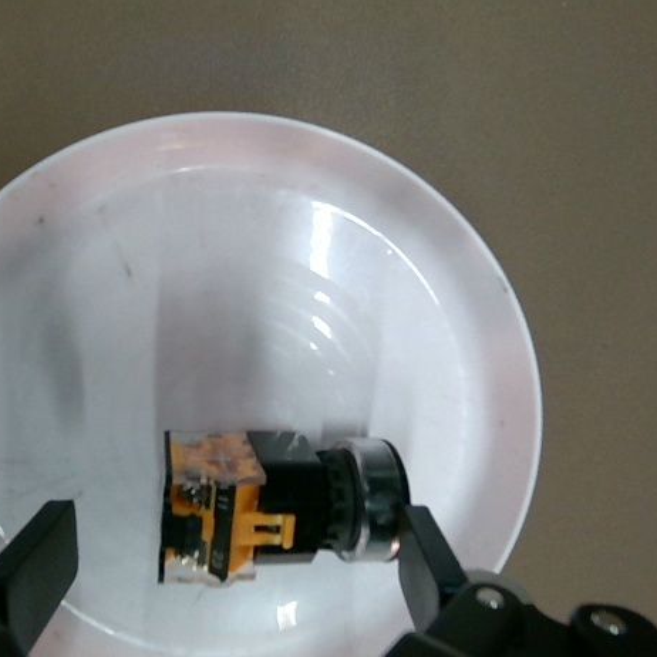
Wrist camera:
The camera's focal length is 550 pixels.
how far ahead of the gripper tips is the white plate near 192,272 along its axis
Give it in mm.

Ignoring sideways offset, the white plate near 192,272 is ahead of the fingertips along the gripper's axis by 7 mm.

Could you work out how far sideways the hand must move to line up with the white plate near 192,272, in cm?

The sideways correction needed to align the end effector with the white plate near 192,272 is 1.5 cm to the left.

